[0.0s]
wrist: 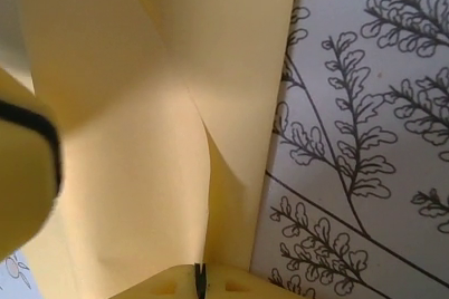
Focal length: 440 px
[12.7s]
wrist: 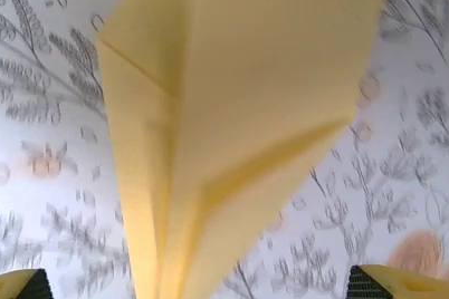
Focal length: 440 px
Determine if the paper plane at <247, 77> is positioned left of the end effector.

no

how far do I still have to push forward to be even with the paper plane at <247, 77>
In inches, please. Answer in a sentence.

Counting only the direction the gripper points, the paper plane at <247, 77> is ahead of the jaw tips by 3.2 inches.

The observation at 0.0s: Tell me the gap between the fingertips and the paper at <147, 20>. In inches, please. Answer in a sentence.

The paper at <147, 20> is located 2.3 inches from the end effector's fingertips.

